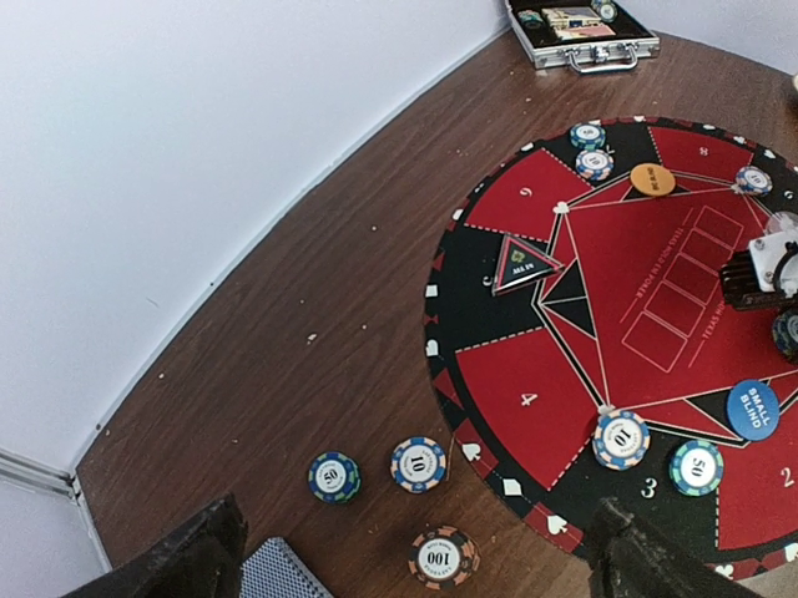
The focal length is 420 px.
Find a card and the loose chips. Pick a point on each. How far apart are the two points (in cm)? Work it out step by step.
Card: at (281, 576), depth: about 27.1 cm
Loose chips: at (418, 464), depth: about 29.2 cm
Offset across the image: about 14.2 cm
Depth offset = 29.2 - 27.1 = 2.1 cm
Distance = sqrt(offset across the image^2 + depth offset^2) = sqrt(14.2^2 + 2.1^2) = 14.4 cm
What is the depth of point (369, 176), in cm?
50.5
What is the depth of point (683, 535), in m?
0.218
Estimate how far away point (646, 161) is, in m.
0.389
